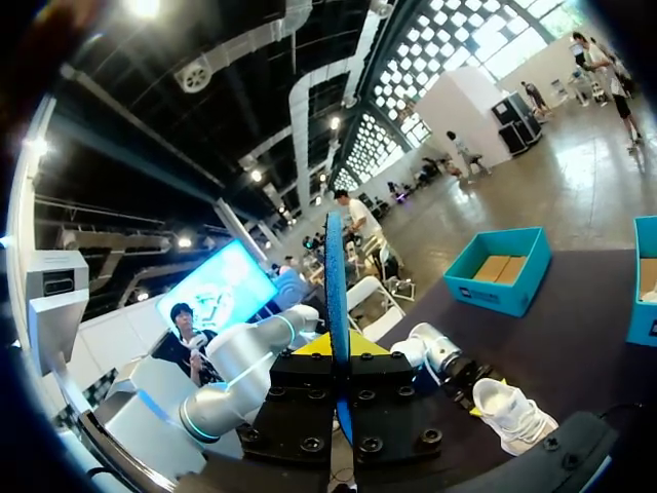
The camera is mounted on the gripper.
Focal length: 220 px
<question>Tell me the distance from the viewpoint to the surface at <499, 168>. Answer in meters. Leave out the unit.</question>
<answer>4.089</answer>
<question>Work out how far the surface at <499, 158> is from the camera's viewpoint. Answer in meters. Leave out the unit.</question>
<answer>4.228</answer>
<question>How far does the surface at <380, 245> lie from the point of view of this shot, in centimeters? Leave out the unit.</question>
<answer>273.6</answer>
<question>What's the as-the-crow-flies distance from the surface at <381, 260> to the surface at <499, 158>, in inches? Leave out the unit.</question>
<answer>189.0</answer>
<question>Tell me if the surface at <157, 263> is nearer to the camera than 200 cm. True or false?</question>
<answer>false</answer>
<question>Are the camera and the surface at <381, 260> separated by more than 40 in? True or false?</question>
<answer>true</answer>
